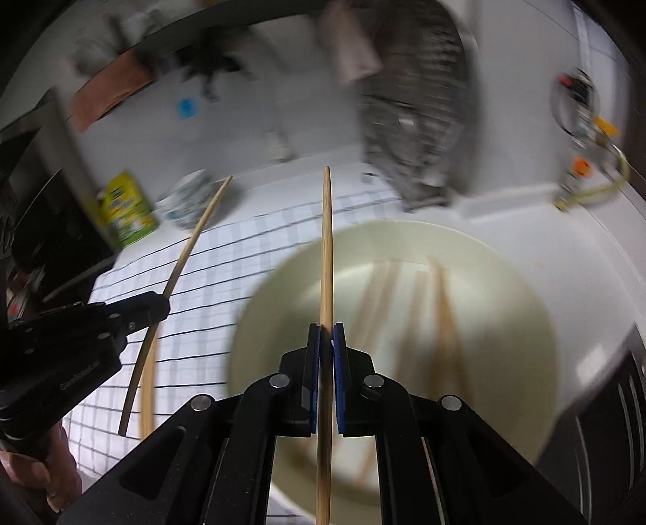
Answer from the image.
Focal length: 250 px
### The cream plate located at (505, 283) is how far from the camera?
[A] 0.104 metres
[B] 0.207 metres
[C] 0.410 metres
[D] 0.053 metres
B

### From where this photo was taken, how far away is pixel (419, 209)?
[A] 0.386 metres
[B] 0.550 metres
[C] 1.115 metres
[D] 0.783 metres
A

### What's the straight distance from the cream plate located at (505, 283) over to pixel (419, 209)?
[A] 0.124 metres
[B] 0.217 metres
B

